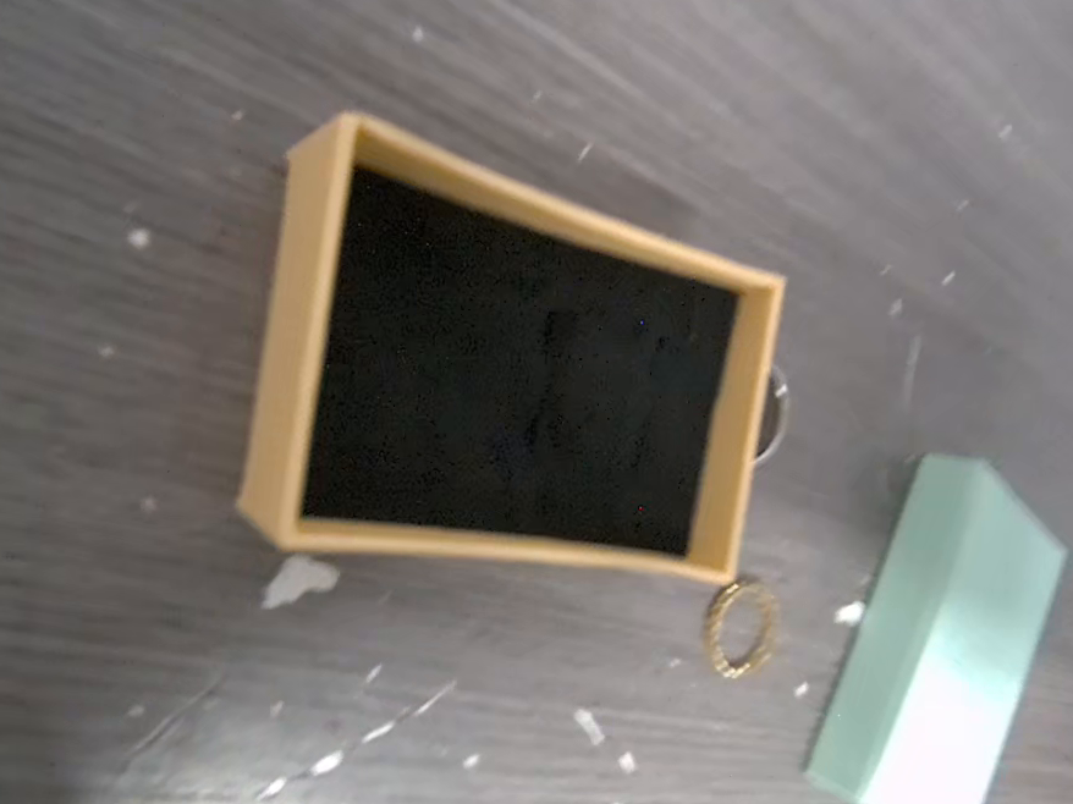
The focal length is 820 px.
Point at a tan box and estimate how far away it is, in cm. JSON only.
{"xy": [352, 147], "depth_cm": 10.6}
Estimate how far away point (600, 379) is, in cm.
13.7
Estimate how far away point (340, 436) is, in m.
0.117
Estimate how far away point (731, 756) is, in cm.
18.3
